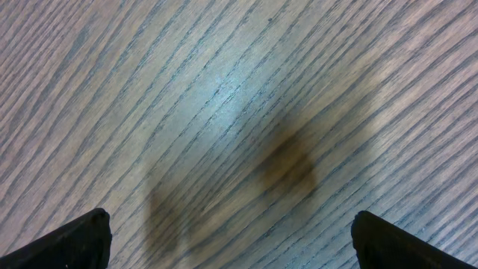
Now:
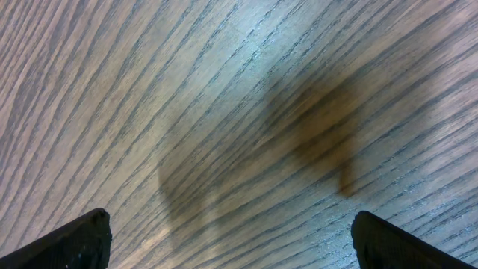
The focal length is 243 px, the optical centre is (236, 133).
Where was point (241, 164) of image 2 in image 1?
[192, 229]
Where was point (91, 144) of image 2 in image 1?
[46, 218]
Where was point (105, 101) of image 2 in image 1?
[63, 176]
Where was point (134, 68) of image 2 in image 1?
[92, 146]
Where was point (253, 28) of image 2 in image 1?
[196, 114]
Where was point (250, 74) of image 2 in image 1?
[195, 150]
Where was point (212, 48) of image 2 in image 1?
[163, 129]
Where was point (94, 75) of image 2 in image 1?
[53, 153]
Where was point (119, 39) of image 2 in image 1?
[80, 121]
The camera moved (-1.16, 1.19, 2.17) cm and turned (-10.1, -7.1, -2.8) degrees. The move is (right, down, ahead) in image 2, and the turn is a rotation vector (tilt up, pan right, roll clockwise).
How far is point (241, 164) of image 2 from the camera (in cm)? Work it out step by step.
In image 1: (192, 229)
Lens distortion: small
With the camera's turn undone = (192, 229) rotated by (10.1, 7.1, 2.8) degrees = (221, 180)
Shift in x = 221 - 241 = -20 px
Pixels from centre = 221 - 236 = -15 px
Depth = (focal length * move right - pixels from centre * move ahead) / shift = (243 * (-1.16) - (-15) * 2.17) / (-20) = (-281.88 - (-32.55)) / (-20) = -249.33 / (-20) = 12.5 cm
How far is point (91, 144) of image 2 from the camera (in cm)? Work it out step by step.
In image 1: (46, 218)
Lens distortion: small
With the camera's turn undone = (46, 218) rotated by (10.1, 7.1, 2.8) degrees = (94, 160)
Shift in y = 160 - 144 = 16 px
Pixels from centre = 160 - 133 = 27 px
Depth = (focal length * move down - pixels from centre * move ahead) / shift = (243 * 1.19 - 27 * 2.17) / 16 = (289.17 - 58.59) / 16 = 230.58 / 16 = 14.4 cm
